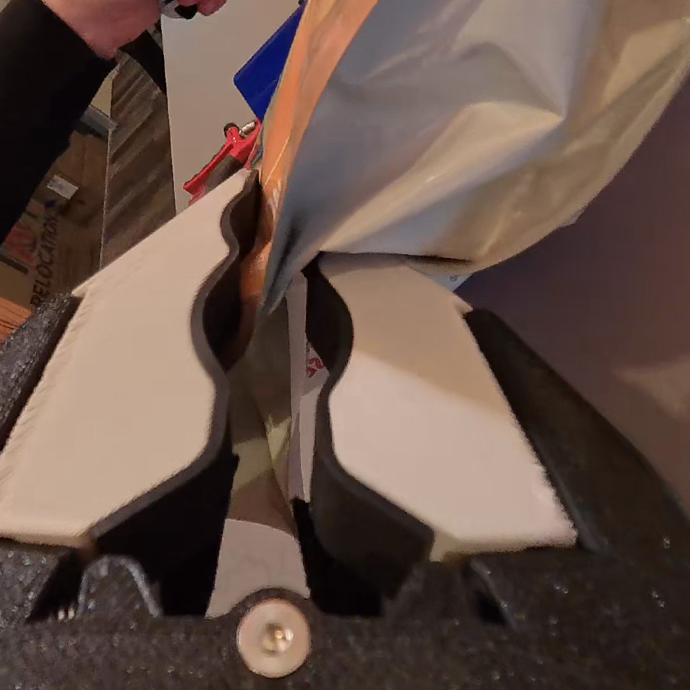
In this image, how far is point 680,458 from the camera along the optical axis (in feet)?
0.893

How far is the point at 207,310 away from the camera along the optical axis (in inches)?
3.64

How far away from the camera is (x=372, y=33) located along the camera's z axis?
3.30 inches

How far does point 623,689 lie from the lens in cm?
5.8

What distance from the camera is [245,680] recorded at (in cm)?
5.4

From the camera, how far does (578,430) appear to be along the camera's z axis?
8.1 centimetres

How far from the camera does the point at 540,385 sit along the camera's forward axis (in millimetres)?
86

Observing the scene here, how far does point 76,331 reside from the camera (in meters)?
0.085

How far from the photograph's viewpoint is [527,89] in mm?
92
